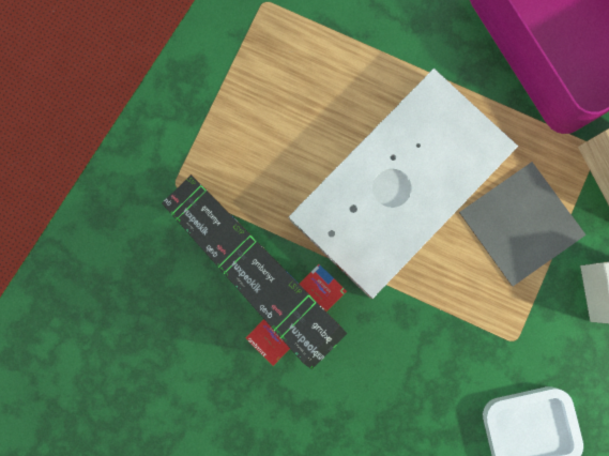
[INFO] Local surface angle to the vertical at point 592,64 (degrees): 90
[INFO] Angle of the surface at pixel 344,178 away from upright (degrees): 90
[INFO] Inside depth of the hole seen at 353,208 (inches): 0.3
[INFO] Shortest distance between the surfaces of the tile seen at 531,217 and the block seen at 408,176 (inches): 0.2
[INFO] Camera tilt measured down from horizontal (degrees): 84
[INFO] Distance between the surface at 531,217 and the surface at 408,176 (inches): 5.5
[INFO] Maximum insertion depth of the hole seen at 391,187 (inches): 0.3
